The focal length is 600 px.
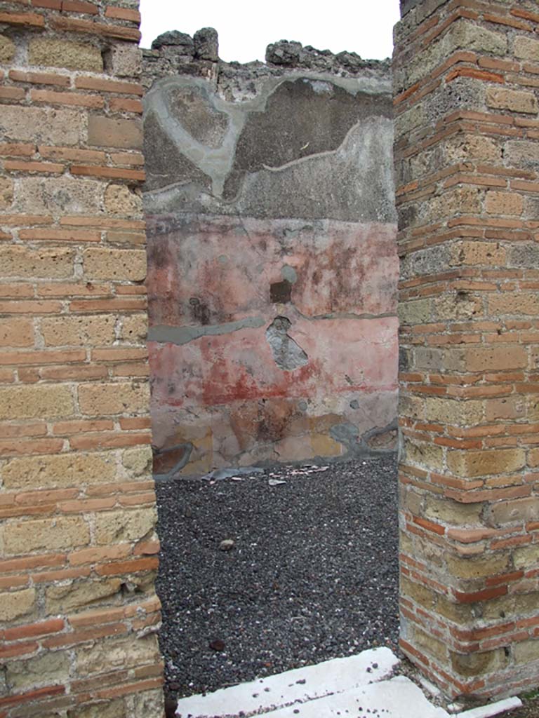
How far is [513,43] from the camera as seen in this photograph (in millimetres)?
2832

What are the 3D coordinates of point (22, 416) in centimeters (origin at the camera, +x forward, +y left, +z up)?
(230, 94, -22)

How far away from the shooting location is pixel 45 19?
91.7 inches

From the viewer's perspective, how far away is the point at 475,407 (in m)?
2.80

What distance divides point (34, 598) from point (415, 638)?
6.33ft

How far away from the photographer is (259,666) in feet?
11.3

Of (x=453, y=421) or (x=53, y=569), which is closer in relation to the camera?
(x=53, y=569)

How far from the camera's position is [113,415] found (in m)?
2.41

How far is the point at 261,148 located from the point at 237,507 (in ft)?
13.6

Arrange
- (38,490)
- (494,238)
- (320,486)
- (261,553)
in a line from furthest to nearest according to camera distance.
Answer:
(320,486), (261,553), (494,238), (38,490)

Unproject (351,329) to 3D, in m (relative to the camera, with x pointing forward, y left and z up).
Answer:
(7.49, -1.01, 0.36)

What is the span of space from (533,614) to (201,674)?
1800mm

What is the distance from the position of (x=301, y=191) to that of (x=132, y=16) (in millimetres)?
4992

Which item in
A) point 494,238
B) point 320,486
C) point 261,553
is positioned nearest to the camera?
point 494,238

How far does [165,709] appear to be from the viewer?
9.31 ft

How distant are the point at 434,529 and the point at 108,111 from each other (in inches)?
94.8

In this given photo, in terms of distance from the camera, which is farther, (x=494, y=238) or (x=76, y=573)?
(x=494, y=238)

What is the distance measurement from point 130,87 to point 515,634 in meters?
3.05

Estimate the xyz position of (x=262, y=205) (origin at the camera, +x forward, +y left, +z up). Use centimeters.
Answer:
(713, 8, 182)

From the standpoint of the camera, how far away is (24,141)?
2.30 meters

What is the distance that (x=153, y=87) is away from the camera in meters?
6.82

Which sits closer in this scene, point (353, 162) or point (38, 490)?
point (38, 490)

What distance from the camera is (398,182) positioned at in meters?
3.21
